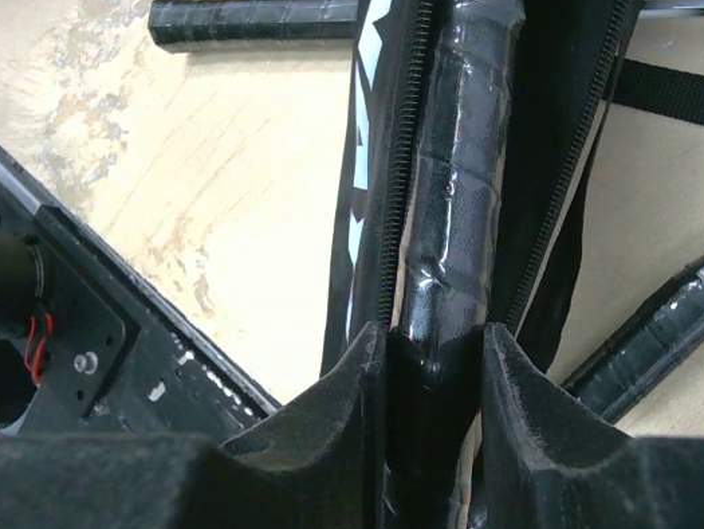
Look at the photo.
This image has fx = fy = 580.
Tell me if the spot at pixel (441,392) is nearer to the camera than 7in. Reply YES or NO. YES
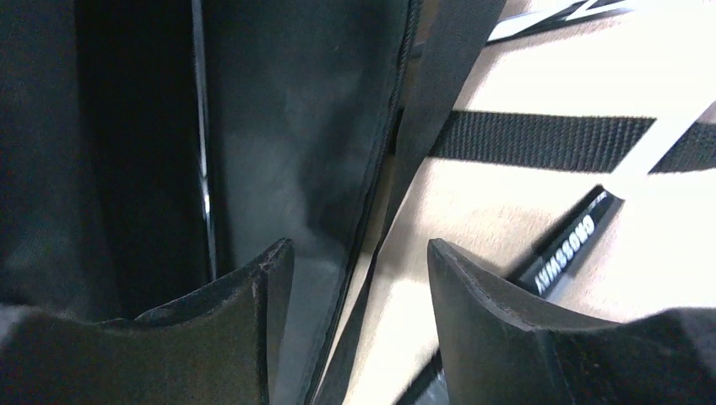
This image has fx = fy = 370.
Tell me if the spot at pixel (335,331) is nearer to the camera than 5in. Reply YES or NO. NO
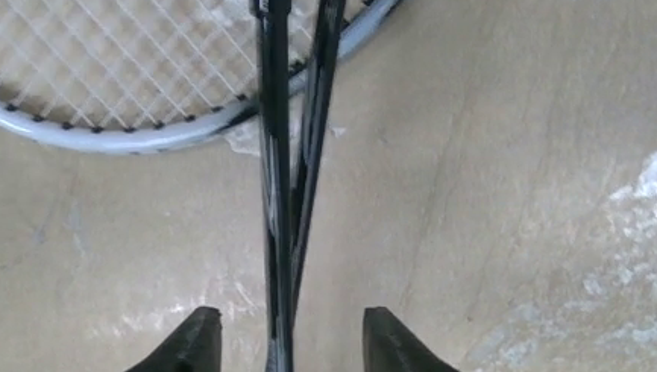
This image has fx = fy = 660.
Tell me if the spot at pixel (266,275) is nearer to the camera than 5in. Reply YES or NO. NO
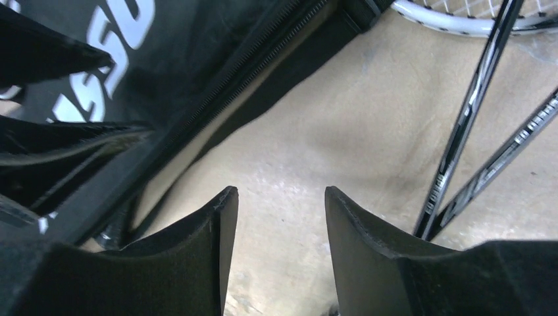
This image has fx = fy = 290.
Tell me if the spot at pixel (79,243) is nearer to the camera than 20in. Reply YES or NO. YES
